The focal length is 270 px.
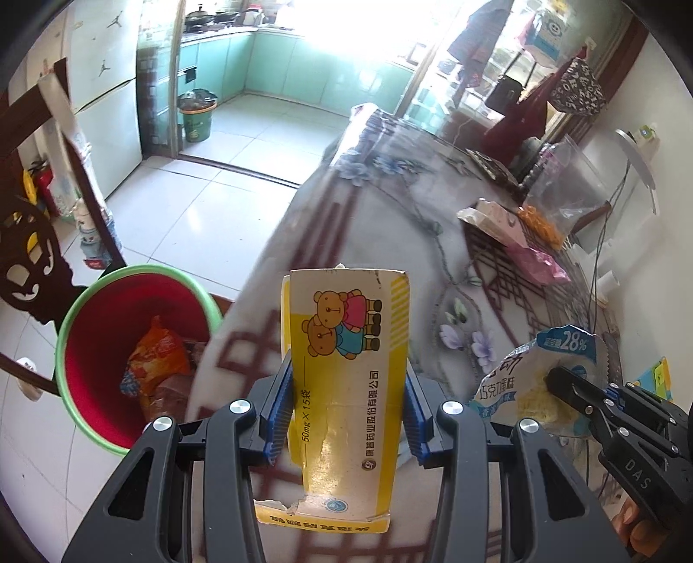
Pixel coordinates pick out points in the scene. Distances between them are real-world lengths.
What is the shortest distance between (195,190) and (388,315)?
148.7 cm

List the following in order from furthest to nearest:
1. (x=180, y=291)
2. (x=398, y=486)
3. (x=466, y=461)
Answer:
(x=180, y=291) → (x=398, y=486) → (x=466, y=461)

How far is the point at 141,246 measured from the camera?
0.939 meters

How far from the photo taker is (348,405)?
9.0cm

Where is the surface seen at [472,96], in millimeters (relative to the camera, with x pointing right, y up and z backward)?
(532, 829, -812)

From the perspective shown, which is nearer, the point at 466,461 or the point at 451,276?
the point at 466,461

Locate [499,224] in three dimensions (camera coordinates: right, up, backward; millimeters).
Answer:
(241, 106, -363)

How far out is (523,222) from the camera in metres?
0.520

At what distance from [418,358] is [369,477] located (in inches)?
6.51

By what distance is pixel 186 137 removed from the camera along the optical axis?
52.93 inches

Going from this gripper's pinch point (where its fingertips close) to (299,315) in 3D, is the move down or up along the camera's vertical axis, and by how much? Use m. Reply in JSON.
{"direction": "up", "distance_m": 0.026}

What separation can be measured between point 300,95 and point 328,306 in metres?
2.758

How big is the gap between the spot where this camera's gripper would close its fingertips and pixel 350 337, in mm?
46

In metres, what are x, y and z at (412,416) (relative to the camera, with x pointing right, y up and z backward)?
(0.022, -0.042, -0.080)

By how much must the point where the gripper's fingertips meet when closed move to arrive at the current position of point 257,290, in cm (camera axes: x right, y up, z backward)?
(-8.2, 3.6, -10.5)

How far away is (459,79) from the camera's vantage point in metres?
0.736

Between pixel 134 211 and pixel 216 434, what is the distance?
58.65 inches

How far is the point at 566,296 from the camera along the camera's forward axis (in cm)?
43.4

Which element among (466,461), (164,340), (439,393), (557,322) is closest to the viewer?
(466,461)

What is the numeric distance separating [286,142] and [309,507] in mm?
1989

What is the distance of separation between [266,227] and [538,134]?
1302 millimetres

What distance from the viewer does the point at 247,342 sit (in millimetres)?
204

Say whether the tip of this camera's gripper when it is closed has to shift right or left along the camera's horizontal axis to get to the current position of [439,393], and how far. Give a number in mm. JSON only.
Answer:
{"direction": "right", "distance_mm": 33}

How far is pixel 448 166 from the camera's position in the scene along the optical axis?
0.512 m

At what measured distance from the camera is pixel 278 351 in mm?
207

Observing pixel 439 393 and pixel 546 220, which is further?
pixel 546 220

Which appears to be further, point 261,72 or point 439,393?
point 261,72
